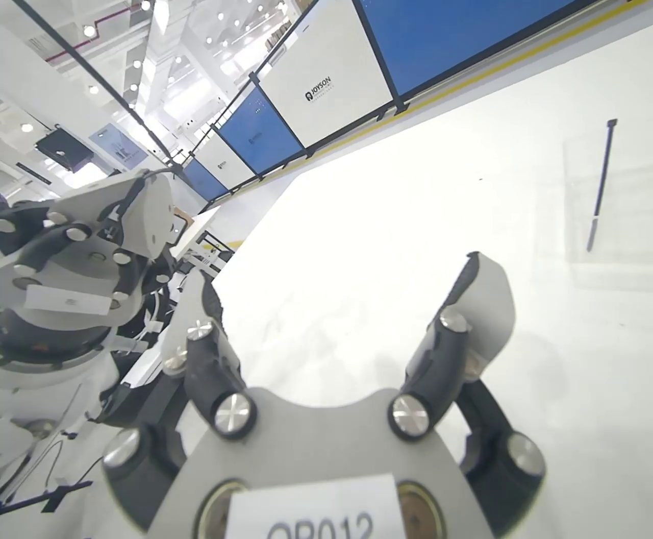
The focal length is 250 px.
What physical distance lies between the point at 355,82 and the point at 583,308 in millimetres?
2674

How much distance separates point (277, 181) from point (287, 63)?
131.6 cm

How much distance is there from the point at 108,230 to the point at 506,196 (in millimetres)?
340

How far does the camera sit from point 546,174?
231 mm

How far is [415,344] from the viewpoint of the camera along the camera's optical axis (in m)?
0.20

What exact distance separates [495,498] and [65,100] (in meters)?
5.66

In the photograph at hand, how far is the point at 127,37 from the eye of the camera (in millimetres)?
3937

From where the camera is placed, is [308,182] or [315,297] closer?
[315,297]

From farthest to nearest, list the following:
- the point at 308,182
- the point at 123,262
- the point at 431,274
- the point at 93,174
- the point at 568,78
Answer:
1. the point at 93,174
2. the point at 308,182
3. the point at 568,78
4. the point at 431,274
5. the point at 123,262

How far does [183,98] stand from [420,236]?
665.5 centimetres

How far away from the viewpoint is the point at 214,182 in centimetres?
436.7

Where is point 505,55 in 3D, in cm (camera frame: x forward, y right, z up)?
(167.2, 126.3, 144.9)

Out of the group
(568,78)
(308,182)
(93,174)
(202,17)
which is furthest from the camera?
(202,17)

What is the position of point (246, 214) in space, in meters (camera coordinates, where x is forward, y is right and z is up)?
(3.150, -1.160, 0.572)

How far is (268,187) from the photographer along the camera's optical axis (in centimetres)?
330.6

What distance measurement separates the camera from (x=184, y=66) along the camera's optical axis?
465.7cm

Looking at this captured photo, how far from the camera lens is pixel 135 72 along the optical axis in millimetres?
4605

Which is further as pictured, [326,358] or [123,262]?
[326,358]

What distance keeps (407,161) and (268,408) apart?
0.42 m

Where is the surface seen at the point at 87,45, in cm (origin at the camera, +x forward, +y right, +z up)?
(371.5, -406.0, 348.5)

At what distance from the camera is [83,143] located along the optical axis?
347.4 cm

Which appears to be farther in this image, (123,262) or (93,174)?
(93,174)

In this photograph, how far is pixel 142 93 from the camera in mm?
4774
